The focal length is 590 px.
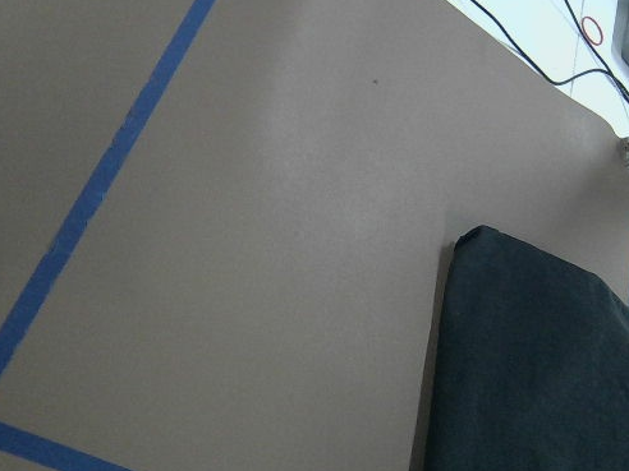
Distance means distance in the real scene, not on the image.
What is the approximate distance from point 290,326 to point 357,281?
5.4 cm

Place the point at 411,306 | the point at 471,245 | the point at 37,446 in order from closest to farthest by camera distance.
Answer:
the point at 37,446
the point at 411,306
the point at 471,245

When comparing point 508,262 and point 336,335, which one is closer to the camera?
point 336,335

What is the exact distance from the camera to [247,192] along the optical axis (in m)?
0.333

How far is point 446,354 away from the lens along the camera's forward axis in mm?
367

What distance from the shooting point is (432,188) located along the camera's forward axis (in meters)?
0.407

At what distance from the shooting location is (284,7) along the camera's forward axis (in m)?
0.388

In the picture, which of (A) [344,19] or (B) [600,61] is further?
(B) [600,61]

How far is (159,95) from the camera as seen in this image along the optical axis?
0.324m

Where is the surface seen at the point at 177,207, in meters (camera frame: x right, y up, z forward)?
(-0.071, 0.014, 0.309)

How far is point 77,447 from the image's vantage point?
252 millimetres

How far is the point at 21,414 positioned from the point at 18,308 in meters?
0.045

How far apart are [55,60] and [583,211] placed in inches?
15.74

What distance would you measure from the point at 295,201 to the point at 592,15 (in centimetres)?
65.1

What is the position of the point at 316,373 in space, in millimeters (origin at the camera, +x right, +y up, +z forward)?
(1, -75, 320)

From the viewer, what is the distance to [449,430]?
34.9 cm

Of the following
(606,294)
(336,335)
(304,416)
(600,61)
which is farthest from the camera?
(600,61)

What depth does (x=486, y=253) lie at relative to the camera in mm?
409

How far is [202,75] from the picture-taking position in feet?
1.120

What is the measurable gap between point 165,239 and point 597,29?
2.373ft

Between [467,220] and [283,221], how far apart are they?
0.146m

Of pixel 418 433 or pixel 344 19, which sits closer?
pixel 418 433

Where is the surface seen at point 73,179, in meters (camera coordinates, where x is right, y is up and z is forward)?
(-0.116, 0.027, 0.287)
